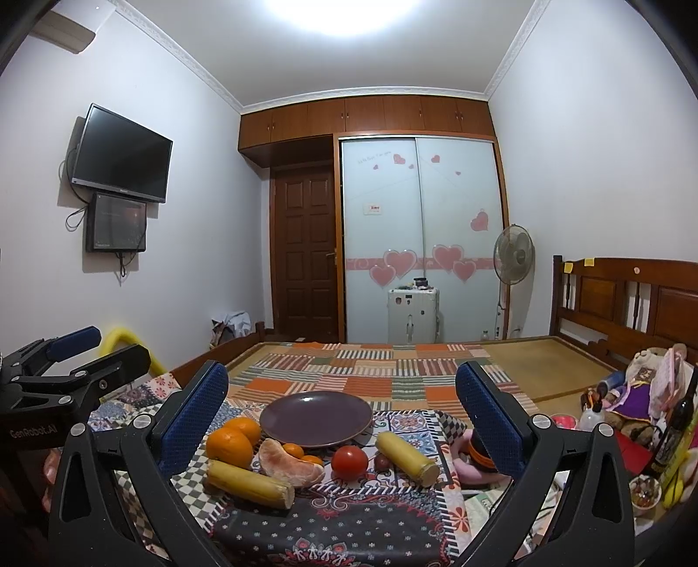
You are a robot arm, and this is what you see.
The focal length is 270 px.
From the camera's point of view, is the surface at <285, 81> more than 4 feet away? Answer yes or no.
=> yes
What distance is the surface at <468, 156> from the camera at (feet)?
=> 7 feet
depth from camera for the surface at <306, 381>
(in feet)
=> 3 feet
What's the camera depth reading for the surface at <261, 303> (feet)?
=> 10 feet
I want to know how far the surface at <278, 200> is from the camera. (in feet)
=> 10 feet
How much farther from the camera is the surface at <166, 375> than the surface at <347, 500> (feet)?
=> 2 feet
